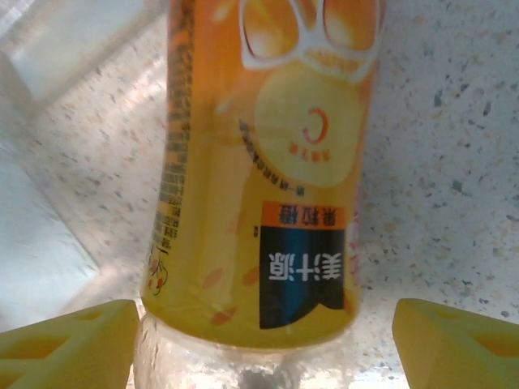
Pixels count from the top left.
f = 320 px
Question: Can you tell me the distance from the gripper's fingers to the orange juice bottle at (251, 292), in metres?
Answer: 0.030 metres

